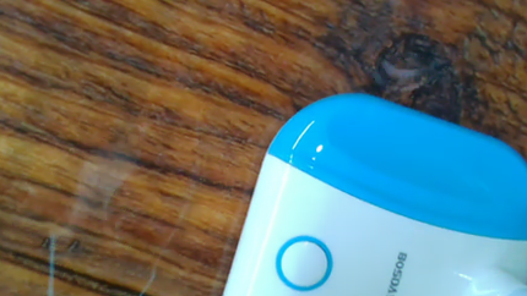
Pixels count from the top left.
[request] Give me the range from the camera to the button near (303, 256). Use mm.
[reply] 259 millimetres
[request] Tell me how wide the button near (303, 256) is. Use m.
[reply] 0.026 metres
